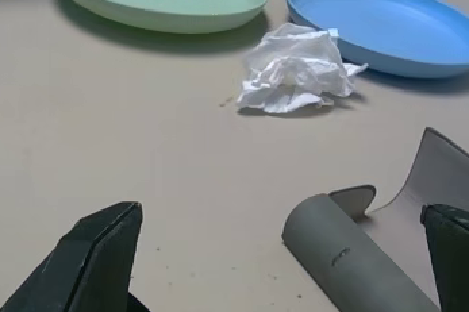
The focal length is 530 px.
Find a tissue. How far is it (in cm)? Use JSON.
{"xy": [295, 66], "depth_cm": 35.2}
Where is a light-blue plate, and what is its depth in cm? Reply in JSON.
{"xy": [398, 30], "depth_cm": 51.0}
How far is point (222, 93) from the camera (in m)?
0.361
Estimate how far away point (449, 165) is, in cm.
26.6
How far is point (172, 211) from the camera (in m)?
0.262
